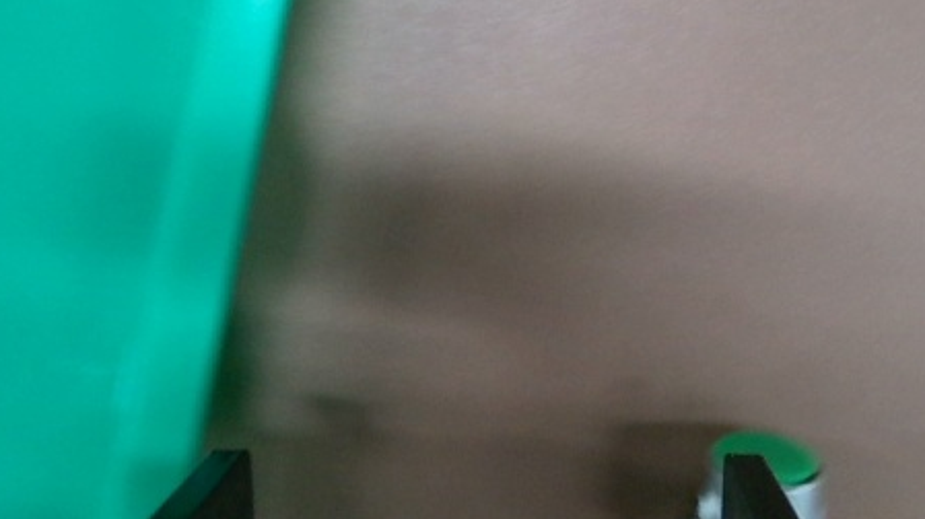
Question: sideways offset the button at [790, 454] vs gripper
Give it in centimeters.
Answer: right 7 centimeters

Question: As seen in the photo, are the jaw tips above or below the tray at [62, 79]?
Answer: below

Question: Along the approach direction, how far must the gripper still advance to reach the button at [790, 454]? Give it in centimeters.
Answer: 3 centimeters

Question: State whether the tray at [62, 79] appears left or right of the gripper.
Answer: left

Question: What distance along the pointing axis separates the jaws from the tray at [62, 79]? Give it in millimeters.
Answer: 18 millimeters

